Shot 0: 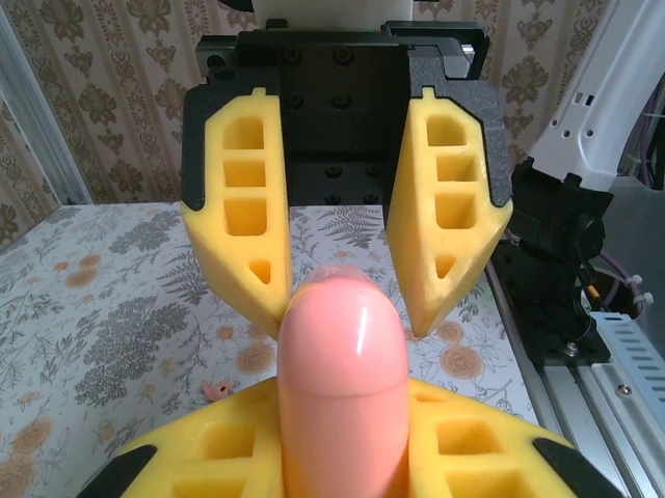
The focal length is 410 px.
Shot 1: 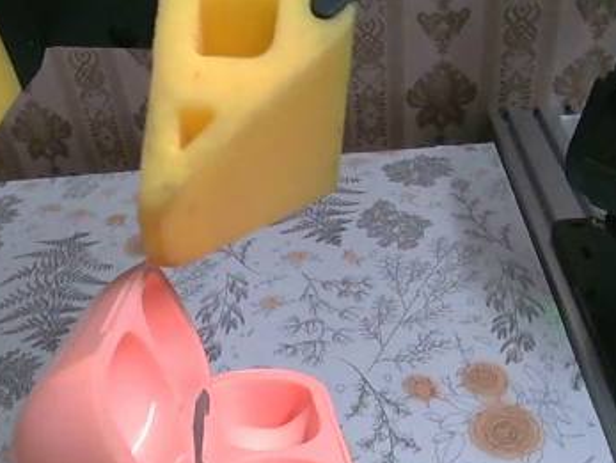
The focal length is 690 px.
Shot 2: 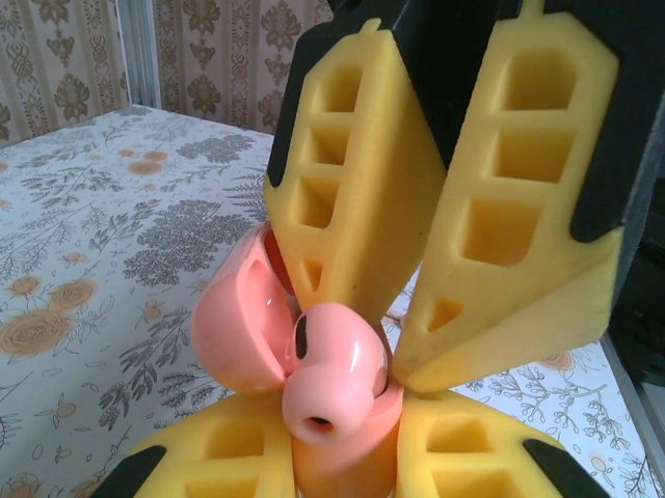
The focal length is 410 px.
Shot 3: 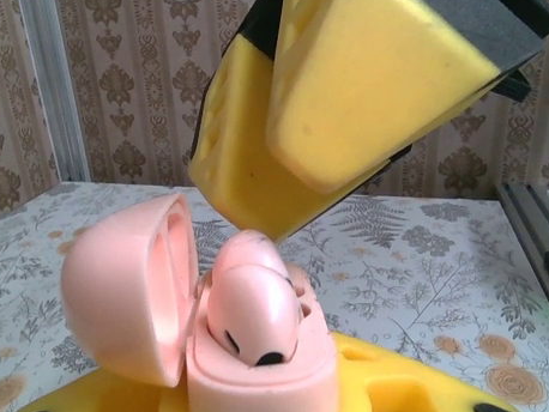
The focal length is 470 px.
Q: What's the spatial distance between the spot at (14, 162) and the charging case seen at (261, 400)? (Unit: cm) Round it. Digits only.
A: 82
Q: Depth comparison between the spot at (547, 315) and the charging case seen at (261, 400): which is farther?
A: spot at (547, 315)
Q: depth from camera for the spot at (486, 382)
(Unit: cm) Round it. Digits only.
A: 36
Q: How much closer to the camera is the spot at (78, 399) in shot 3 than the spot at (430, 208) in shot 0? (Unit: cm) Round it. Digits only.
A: 4
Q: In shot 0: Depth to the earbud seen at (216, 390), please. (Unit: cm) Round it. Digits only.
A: 37
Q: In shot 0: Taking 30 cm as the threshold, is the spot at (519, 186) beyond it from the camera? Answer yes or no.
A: yes
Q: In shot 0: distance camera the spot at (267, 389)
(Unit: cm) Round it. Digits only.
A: 8
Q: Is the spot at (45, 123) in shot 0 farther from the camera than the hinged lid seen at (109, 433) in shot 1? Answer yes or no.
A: yes
